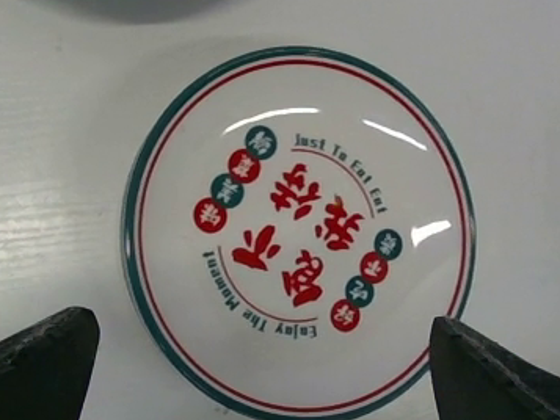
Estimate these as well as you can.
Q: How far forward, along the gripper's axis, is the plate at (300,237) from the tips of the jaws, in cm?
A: 15 cm
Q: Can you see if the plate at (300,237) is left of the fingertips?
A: no
